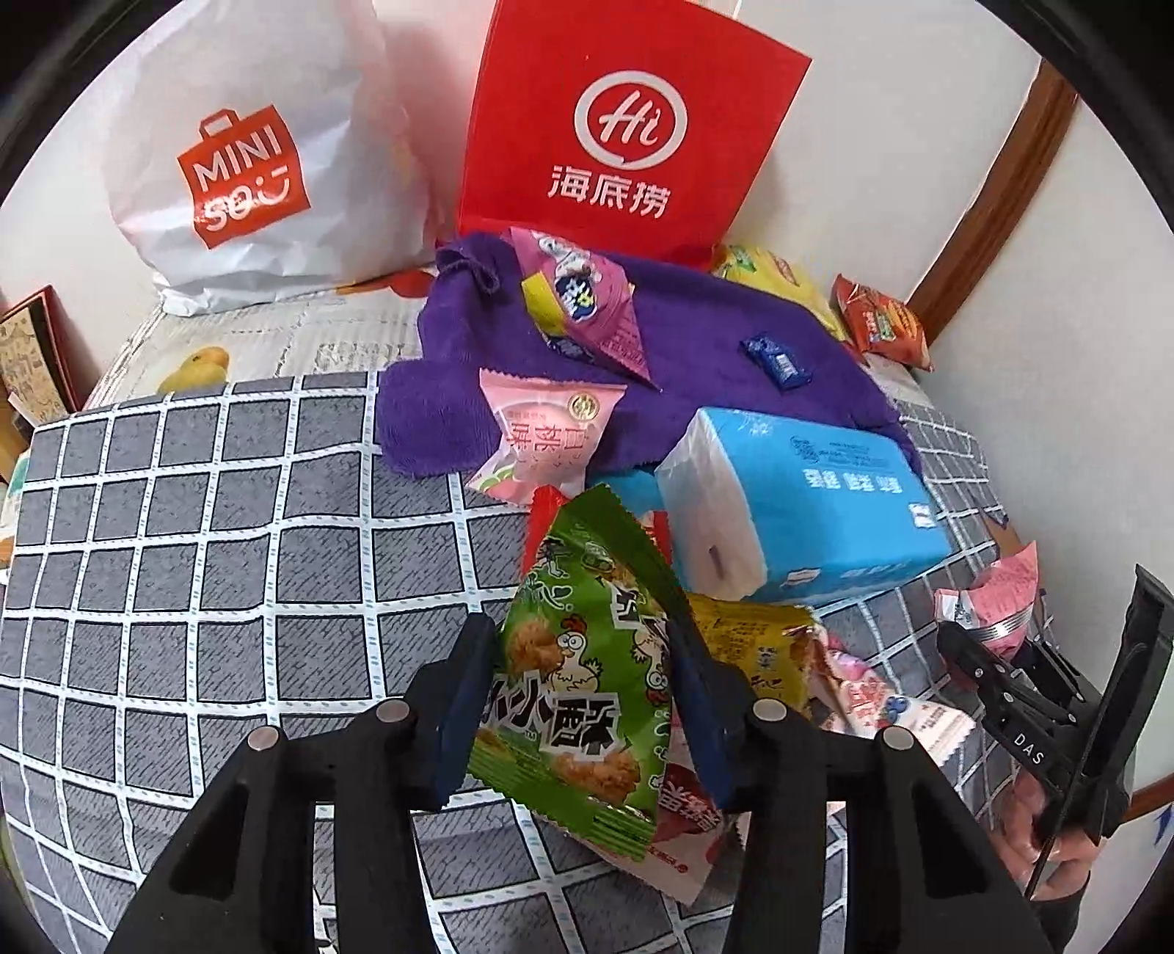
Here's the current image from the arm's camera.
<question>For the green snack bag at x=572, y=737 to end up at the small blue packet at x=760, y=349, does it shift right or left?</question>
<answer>Right.</answer>
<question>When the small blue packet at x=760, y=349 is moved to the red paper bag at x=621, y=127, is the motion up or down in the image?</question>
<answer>Up.</answer>
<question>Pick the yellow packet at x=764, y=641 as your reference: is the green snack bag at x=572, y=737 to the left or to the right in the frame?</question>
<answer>Left.</answer>
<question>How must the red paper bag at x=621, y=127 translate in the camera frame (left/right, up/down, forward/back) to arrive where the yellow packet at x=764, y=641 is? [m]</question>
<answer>Right 0.032 metres, down 0.323 metres, back 0.099 metres.</answer>
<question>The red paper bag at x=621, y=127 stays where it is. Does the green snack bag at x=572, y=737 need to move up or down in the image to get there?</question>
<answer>Up.</answer>
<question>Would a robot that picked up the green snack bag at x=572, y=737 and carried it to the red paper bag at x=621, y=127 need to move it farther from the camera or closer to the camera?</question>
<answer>Farther.</answer>
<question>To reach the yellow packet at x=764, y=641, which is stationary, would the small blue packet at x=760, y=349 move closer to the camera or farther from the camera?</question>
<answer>Closer.</answer>
